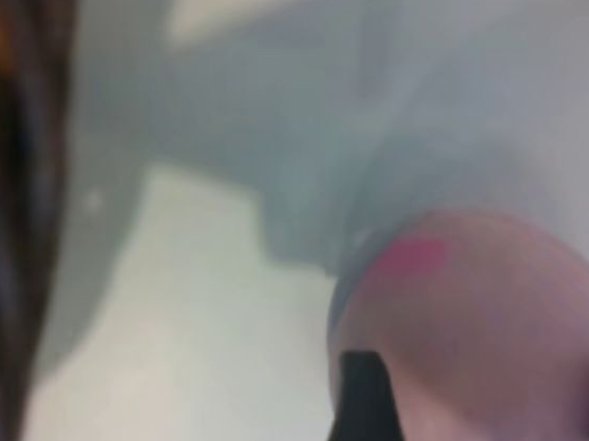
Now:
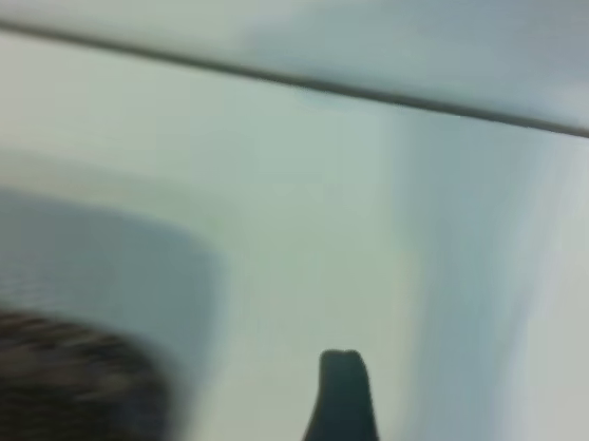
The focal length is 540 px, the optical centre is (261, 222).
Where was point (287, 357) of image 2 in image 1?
out of view
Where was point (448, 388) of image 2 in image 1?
out of view
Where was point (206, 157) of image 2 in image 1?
out of view
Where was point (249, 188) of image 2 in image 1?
out of view
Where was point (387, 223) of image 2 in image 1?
out of view
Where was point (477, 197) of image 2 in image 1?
out of view
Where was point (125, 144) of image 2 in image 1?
out of view
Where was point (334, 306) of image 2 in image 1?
out of view
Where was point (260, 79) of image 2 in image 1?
out of view
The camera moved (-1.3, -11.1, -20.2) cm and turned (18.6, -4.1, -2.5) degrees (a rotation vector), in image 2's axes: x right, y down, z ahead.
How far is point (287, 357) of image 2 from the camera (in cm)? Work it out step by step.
Match in image 1: out of view, so can't triangulate
Depth by eye: about 32.5 cm
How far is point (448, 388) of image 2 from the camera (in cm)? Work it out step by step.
Match in image 1: out of view, so can't triangulate
Depth by eye: about 32.4 cm
